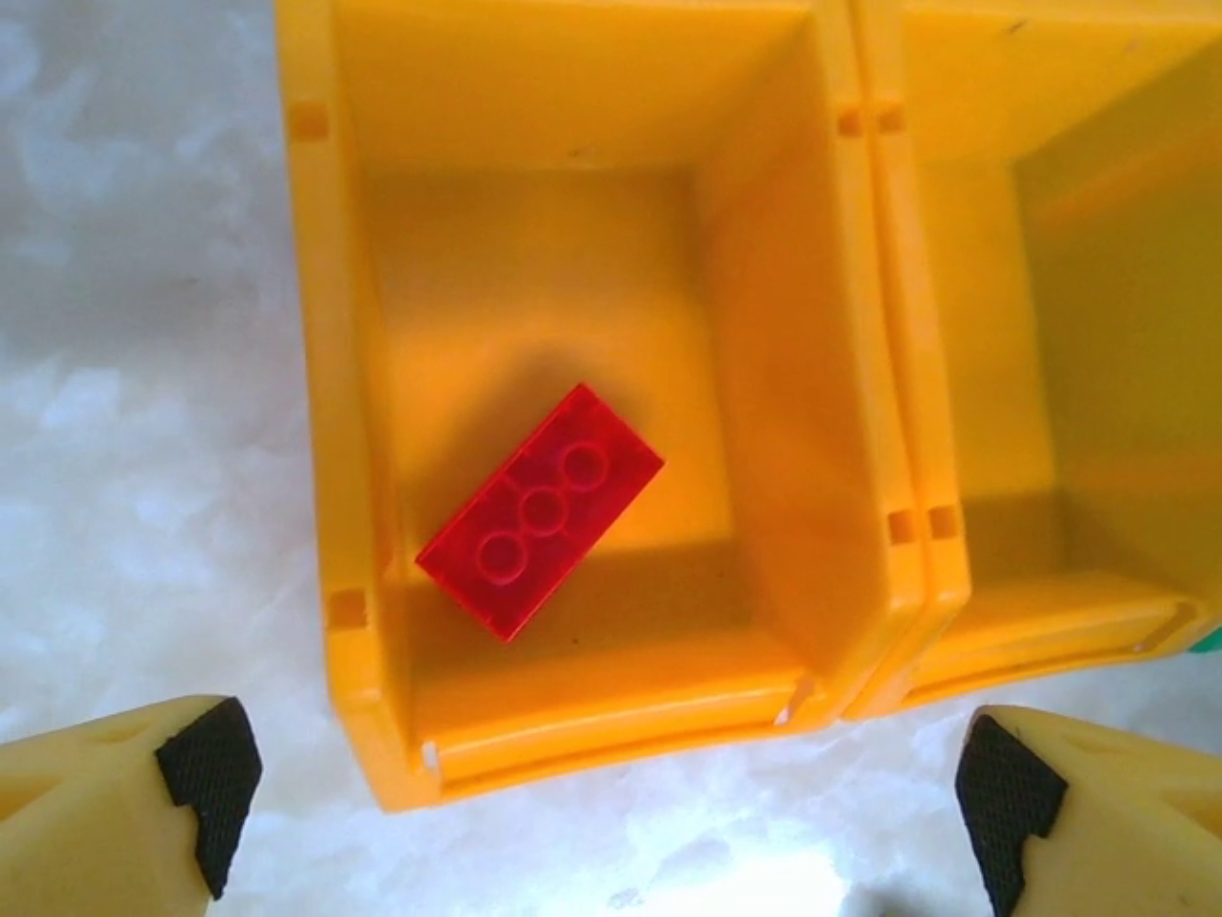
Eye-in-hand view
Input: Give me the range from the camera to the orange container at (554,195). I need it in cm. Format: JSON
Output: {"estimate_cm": 22.5}
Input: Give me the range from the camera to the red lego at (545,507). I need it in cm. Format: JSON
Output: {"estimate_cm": 19.9}
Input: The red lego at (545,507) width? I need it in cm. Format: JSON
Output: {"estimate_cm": 3.2}
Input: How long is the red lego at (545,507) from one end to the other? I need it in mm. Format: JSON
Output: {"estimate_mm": 63}
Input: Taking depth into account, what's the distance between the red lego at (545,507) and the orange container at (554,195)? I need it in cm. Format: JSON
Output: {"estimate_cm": 9.5}
